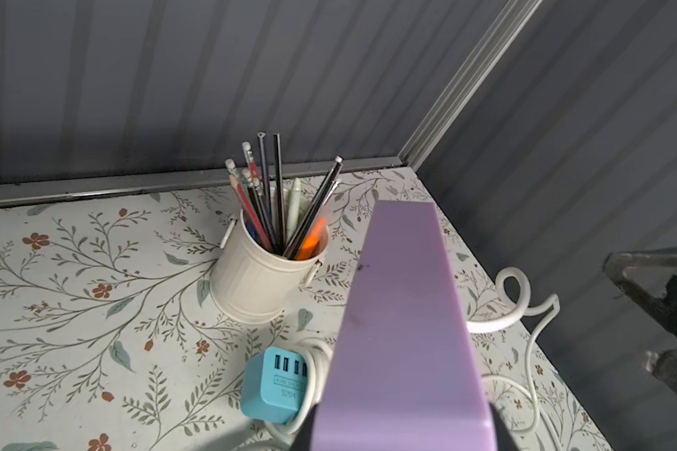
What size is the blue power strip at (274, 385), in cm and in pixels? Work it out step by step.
True size ≈ 5.6 cm
Endpoints: (244, 379), (305, 391)
Apparent size = sqrt((305 - 244)^2 + (391 - 379)^2) = 62 px
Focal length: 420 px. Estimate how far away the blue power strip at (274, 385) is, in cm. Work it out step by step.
Distance from the camera = focal length * true size / apparent size = 420 * 5.6 / 62 = 37.9 cm
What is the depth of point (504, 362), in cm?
64.5
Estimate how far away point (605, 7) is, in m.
0.641
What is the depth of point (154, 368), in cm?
38.5
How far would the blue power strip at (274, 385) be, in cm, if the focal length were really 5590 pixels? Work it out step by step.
Distance from the camera = focal length * true size / apparent size = 5590 * 5.6 / 62 = 504.9 cm
